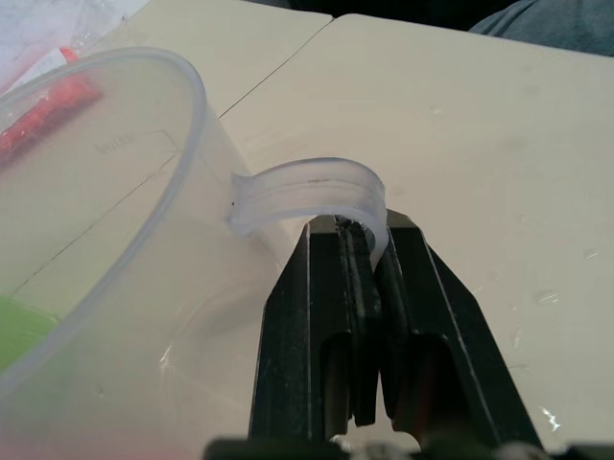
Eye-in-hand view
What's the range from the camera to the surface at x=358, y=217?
Looks like 0.069 m.
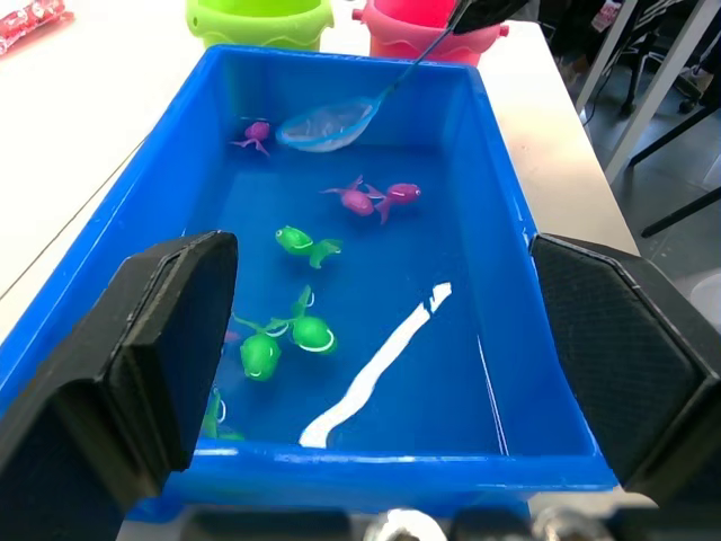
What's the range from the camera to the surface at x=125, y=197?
Looks like 0.206 m.
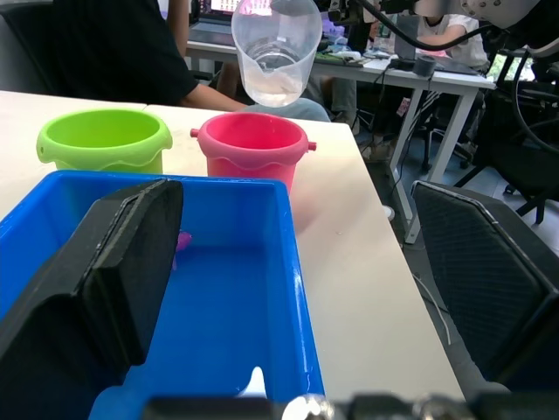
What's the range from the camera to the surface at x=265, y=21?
Looks like 0.398 m.
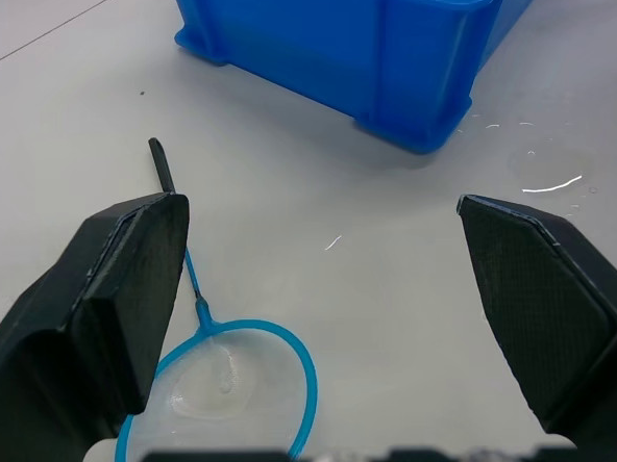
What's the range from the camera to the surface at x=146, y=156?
Looks like 0.237 m.
